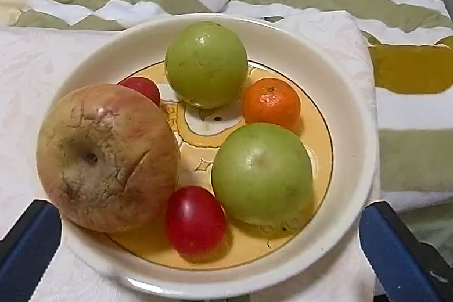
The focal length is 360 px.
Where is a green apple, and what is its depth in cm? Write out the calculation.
Pixel: (261, 162)
Edge pixels: (211, 181), (313, 174)
Size in pixels = sqrt((313 - 211)^2 + (181 - 174)^2) = 102 px
Physical size ≈ 4.9 cm
Distance = focal length * physical size / size in pixels = 360 * 4.9 / 102 = 17.3 cm
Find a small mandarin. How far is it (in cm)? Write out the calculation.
Pixel: (270, 103)
Edge pixels: (243, 97), (301, 107)
Size in pixels = sqrt((301 - 243)^2 + (107 - 97)^2) = 59 px
Physical size ≈ 3.5 cm
Distance = focal length * physical size / size in pixels = 360 * 3.5 / 59 = 21.4 cm
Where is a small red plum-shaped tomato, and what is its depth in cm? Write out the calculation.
Pixel: (194, 219)
Edge pixels: (167, 235), (222, 208)
Size in pixels = sqrt((222 - 167)^2 + (235 - 208)^2) = 61 px
Physical size ≈ 2.9 cm
Distance = focal length * physical size / size in pixels = 360 * 2.9 / 61 = 17.1 cm
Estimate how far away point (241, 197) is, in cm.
15.8
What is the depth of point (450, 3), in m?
0.854
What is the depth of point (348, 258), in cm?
16.2
